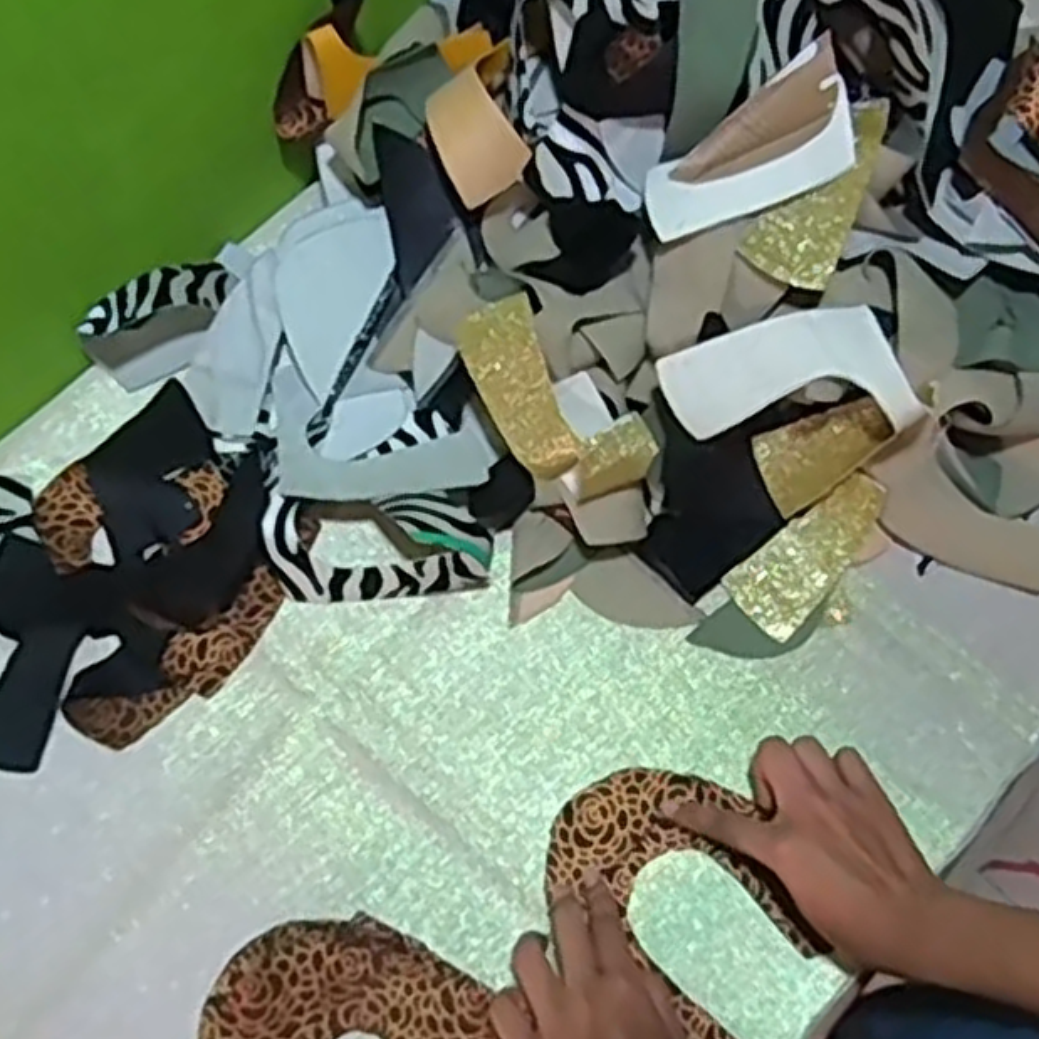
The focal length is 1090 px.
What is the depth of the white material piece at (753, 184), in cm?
61.6
